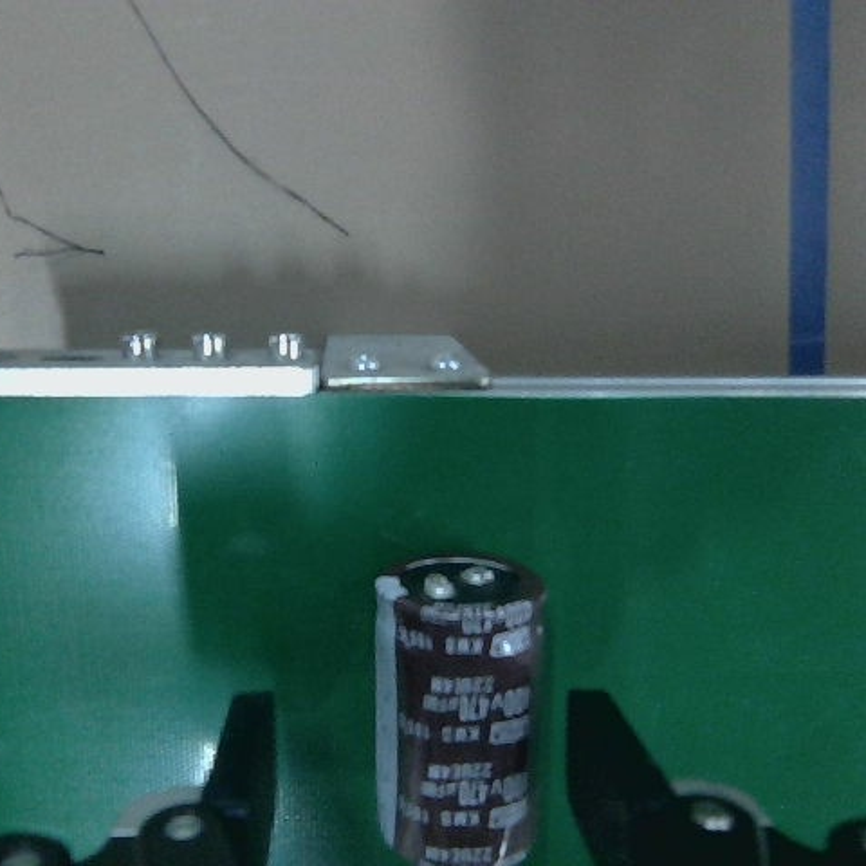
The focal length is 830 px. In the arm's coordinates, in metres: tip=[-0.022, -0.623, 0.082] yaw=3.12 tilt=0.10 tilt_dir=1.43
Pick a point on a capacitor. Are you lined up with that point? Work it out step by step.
Capacitor: at (459, 617)
Spot straight below the gripper: (417, 735)
Error right in the image: about 0.006 m
Error up in the image: about 0.029 m
Image right, in the arm's axes = (cos(yaw), sin(yaw)) = (cos(3.12), sin(3.12)) = (-1.000, 0.022)
Image up, in the arm's axes = (-sin(yaw), cos(yaw)) = (-0.022, -1.000)
Move = error right * image right + error up * image up = 0.006 * (-1.000, 0.022) + 0.029 * (-0.022, -1.000) = (-0.007, -0.029) m
Goal = tip + move = (-0.022, -0.623) + (-0.007, -0.029) = (-0.029, -0.652) m
Length of the move = sqrt((-0.007)^2 + (-0.029)^2) = 0.030 m
Lined up (within 0.02 m)? 0.030 >= 0.02, so no
